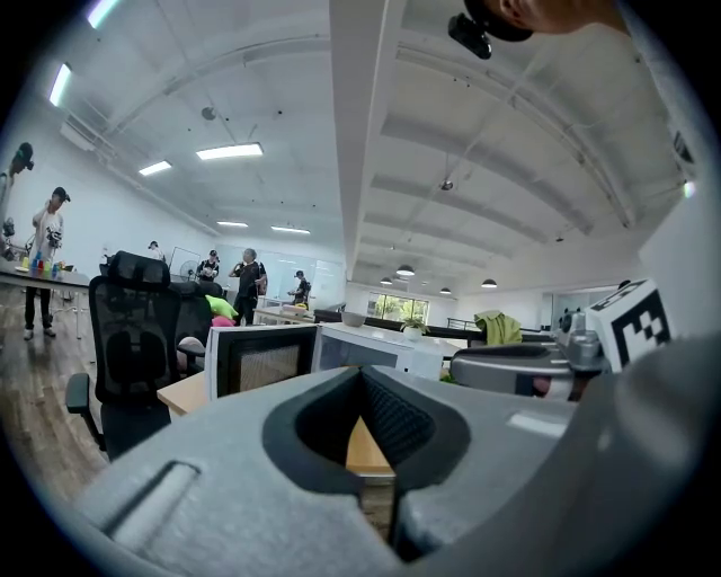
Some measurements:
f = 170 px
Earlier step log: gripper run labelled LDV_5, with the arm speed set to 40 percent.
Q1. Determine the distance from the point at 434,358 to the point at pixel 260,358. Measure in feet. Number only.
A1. 1.5

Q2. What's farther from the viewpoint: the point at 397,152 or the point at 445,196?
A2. point at 445,196

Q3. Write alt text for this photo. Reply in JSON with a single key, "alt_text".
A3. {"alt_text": "Fisheye view past a grey and black gripper into a bright white office with desks, a black mesh chair and several people standing in the background."}

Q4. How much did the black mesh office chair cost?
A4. The photo doesn't show what the chair cost, so I can't tell.

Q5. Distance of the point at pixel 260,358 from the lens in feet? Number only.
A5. 1.2

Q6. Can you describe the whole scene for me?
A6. This is a wide fisheye view of a large, white-walled room with long ceiling lights and a wood-look floor. A grey gripper with black-lined jaws fills the foreground, with a black mesh office chair and desks beyond it. Several people stand on the left side of the room, and a black and white square marker is visible on the right.

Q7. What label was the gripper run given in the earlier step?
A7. It was labelled LDV_5.

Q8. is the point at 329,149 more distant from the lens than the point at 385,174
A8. no

